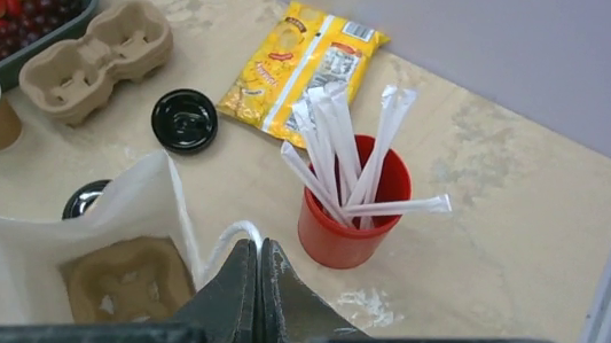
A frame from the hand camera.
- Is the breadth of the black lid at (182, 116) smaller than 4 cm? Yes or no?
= No.
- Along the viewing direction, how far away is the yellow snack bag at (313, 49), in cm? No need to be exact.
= 66
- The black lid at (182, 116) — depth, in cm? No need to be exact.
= 63
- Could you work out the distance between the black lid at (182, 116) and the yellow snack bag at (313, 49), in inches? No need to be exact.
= 8
